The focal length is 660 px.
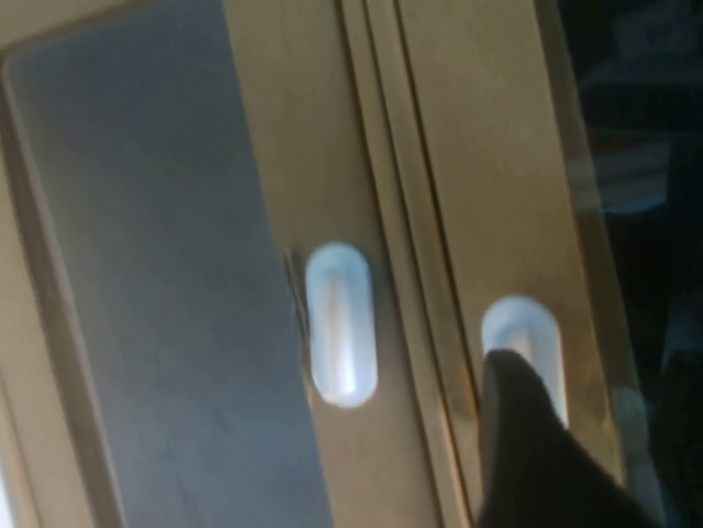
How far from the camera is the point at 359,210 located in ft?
0.494

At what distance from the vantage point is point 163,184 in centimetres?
17.2

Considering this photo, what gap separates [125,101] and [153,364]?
7.0 centimetres

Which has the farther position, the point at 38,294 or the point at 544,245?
the point at 38,294

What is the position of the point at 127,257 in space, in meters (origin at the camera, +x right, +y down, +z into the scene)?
(-0.058, -0.004, 0.181)

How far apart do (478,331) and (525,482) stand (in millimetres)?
71

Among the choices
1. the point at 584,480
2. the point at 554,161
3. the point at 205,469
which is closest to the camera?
the point at 584,480

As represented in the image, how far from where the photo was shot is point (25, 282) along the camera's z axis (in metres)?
0.195

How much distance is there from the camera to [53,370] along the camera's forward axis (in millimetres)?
196

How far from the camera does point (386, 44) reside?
0.142 m

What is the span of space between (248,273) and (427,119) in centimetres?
5.9

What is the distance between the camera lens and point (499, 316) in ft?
0.453

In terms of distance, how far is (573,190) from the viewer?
0.133 m

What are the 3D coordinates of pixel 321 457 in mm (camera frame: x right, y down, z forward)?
(-5, 46, 165)

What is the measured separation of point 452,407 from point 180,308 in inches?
2.98

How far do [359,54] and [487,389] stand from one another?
0.251 feet

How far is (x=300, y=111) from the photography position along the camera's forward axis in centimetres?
15.2

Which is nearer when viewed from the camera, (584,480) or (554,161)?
(584,480)

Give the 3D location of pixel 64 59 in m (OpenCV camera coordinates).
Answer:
(-0.074, -0.056, 0.178)

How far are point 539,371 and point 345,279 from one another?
0.046 meters

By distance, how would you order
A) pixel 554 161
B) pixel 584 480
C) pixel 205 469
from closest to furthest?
pixel 584 480, pixel 554 161, pixel 205 469

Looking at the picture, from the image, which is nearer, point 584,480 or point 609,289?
point 584,480

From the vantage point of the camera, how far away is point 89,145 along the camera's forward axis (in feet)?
0.590
